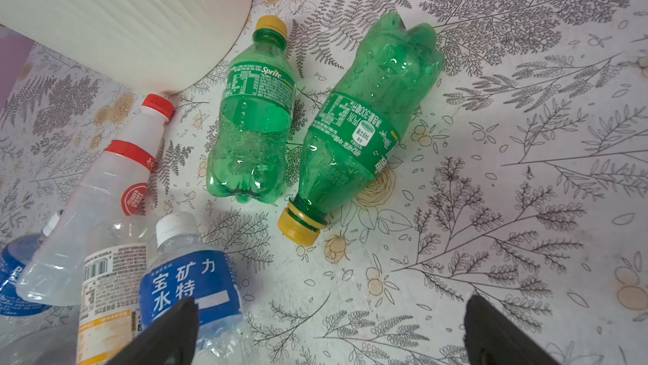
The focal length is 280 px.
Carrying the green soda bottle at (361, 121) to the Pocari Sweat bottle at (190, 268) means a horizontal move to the left in the frame.
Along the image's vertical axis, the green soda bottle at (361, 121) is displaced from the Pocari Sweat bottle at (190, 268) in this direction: up.
